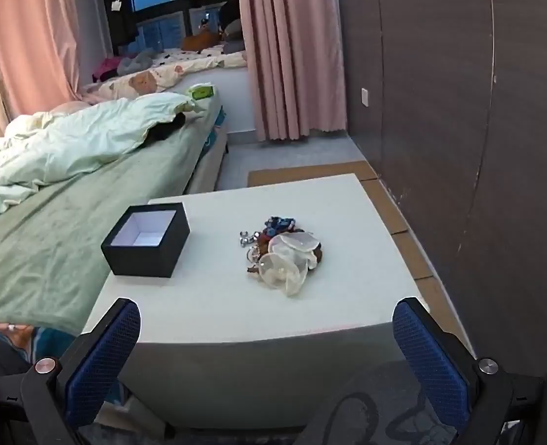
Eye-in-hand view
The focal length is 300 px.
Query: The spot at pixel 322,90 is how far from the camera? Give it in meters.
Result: 1.776m
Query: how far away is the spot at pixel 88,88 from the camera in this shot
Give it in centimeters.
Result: 183.2cm
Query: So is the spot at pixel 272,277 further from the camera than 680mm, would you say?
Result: no
